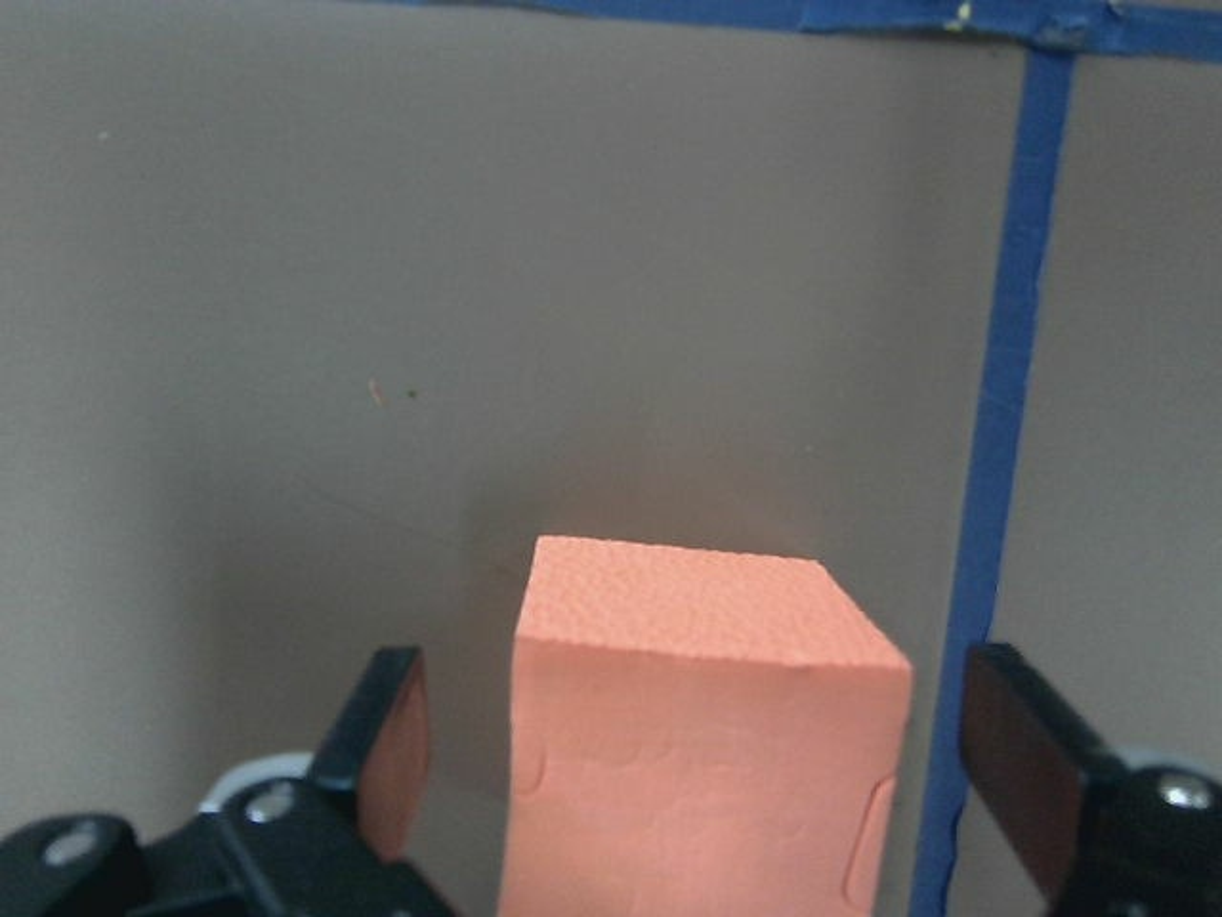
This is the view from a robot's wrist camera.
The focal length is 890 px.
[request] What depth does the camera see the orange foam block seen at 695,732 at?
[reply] About 132 mm from the camera.
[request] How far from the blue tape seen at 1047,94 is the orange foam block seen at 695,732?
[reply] Just about 143 mm.
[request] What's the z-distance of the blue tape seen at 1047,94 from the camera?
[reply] Around 178 mm.
